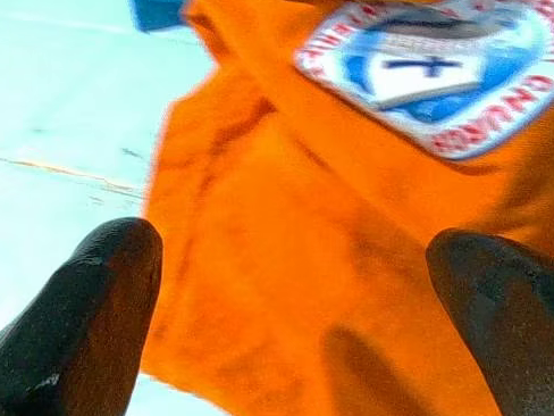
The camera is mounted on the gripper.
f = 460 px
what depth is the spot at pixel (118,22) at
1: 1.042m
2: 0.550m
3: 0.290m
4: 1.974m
3: 0.290m
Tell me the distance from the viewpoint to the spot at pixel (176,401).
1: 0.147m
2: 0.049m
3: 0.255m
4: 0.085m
1: 0.147m
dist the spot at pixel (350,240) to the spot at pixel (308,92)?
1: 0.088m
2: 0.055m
2: 0.055m
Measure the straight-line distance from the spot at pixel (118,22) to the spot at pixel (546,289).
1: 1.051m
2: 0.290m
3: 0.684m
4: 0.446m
2: 0.290m
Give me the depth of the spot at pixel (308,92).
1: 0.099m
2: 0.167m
2: 0.167m
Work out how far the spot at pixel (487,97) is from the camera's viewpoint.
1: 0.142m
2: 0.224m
1: 0.142m
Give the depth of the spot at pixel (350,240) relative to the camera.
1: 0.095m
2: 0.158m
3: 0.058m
2: 0.158m
